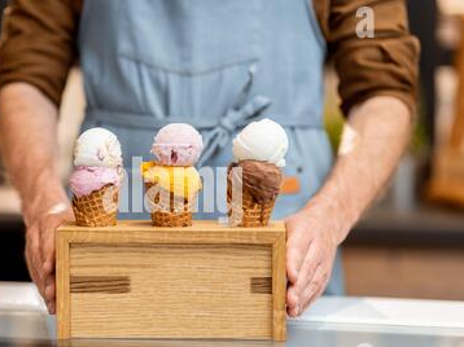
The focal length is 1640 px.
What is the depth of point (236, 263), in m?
1.788
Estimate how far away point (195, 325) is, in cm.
180.7
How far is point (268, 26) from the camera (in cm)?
221.9
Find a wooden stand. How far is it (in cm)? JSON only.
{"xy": [171, 281], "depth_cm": 179.6}
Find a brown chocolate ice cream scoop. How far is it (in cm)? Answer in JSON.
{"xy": [261, 179], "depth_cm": 179.6}
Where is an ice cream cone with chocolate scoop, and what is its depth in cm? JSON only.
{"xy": [255, 174], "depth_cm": 179.5}
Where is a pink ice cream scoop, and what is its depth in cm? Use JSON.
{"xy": [178, 145], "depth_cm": 179.6}
